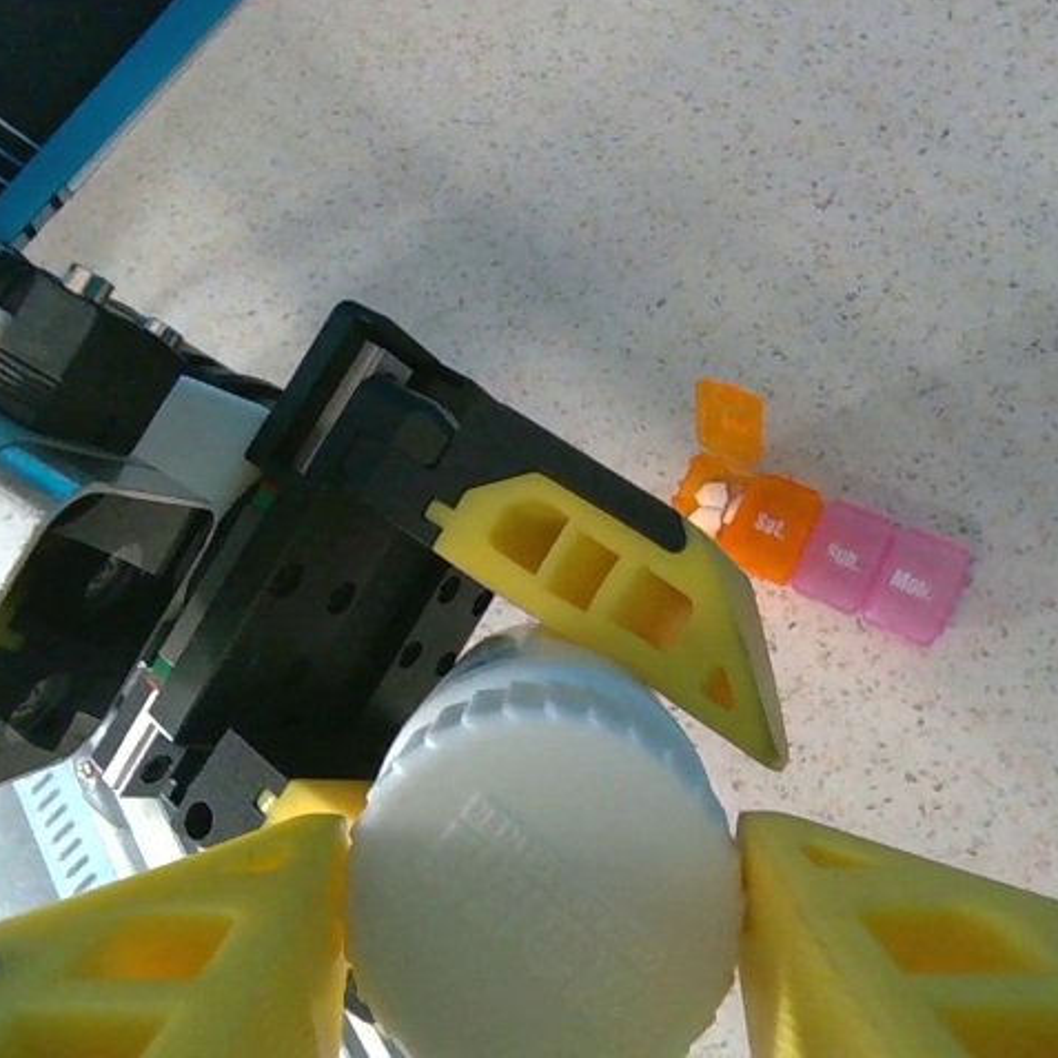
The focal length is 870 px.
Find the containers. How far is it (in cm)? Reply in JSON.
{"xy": [826, 548], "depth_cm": 33.5}
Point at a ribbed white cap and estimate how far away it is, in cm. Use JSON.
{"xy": [548, 848], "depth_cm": 8.4}
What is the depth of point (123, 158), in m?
0.592
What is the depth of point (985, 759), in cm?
31.8
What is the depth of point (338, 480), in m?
0.142
